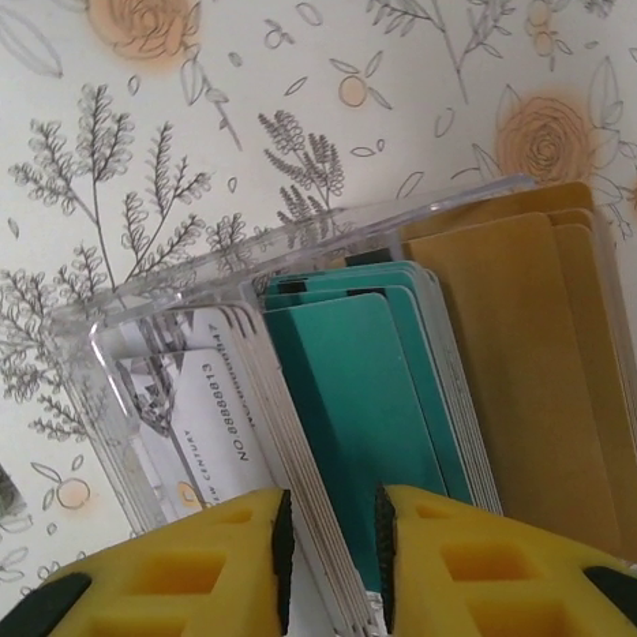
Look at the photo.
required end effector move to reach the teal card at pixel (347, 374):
Right 0.003 m, up 0.006 m and forward 0.035 m.
